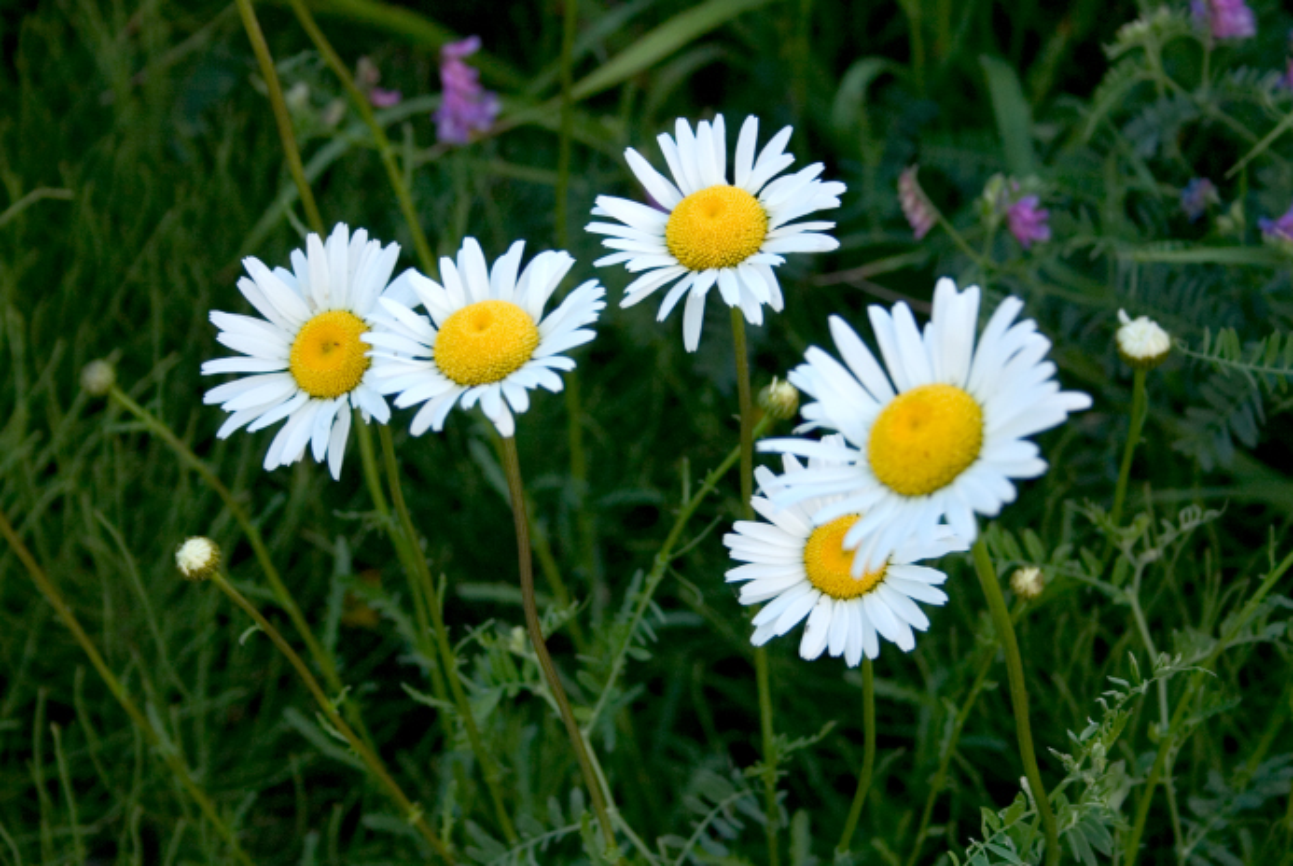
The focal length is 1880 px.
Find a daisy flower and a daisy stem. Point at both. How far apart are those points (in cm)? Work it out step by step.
Daisy flower: pixel (924, 420), depth ≈ 27.9 cm
Daisy stem: pixel (443, 637), depth ≈ 35.4 cm
Offset in the image plane ≈ 8.9 cm
Depth offset = 35.4 - 27.9 = 7.5 cm
Total distance = √(offset in the image plane² + depth offset²) = √(8.9² + 7.5²) = 11.6 cm
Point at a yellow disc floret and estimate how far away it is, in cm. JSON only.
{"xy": [926, 439], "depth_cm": 27.8}
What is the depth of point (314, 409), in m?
0.334
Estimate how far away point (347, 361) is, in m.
0.333
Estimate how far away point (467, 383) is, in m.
0.316
